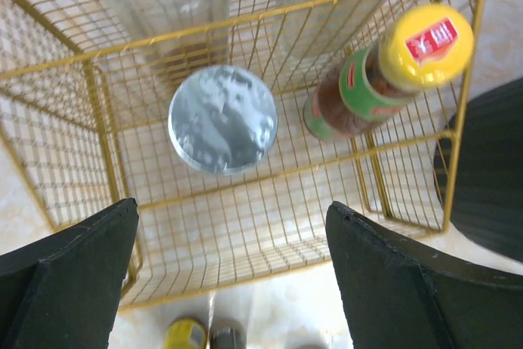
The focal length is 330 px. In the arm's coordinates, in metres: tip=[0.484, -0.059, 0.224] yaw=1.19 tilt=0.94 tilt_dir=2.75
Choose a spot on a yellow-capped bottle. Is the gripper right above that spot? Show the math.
Yellow-capped bottle: at (419, 56)
Where the gripper would land: (224, 199)
Error right in the picture ≈ 0.074 m
Error up in the picture ≈ 0.061 m
Picture right, in the arm's axes = (cos(yaw), sin(yaw)) = (cos(1.19), sin(1.19)) = (0.372, 0.928)
Picture up, in the arm's axes = (-sin(yaw), cos(yaw)) = (-0.928, 0.372)
Move = error right × picture right + error up × picture up = 0.074 × (0.372, 0.928) + 0.061 × (-0.928, 0.372) = (-0.029, 0.091) m
Target = tip + move = (0.484, -0.059) + (-0.029, 0.091) = (0.455, 0.032) m
Distance to move = √((-0.029)² + 0.091²) = 0.096 m
Lined up (within 0.02 m)? 0.096 ≥ 0.02, so no
